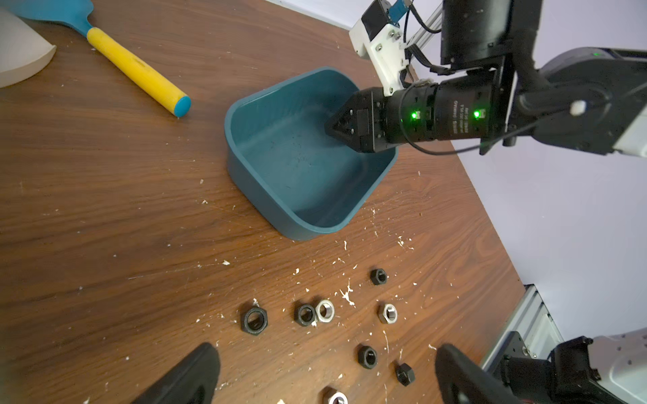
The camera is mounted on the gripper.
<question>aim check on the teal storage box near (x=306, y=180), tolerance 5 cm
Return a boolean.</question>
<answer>true</answer>
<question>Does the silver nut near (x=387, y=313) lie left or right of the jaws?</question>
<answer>right</answer>
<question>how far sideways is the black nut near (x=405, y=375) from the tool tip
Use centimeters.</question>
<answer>right: 10.1 cm</answer>
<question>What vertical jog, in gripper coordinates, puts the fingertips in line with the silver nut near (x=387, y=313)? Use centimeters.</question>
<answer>down: 16.5 cm</answer>
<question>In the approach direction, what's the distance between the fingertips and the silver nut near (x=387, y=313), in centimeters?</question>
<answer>16.7 cm</answer>
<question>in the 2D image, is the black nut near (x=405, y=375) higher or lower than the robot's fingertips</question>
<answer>lower</answer>
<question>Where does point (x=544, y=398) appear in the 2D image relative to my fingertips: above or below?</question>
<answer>below</answer>
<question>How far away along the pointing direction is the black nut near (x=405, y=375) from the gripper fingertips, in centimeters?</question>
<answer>10.8 cm</answer>
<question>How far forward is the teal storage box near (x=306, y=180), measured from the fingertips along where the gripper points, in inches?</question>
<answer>9.9 in</answer>
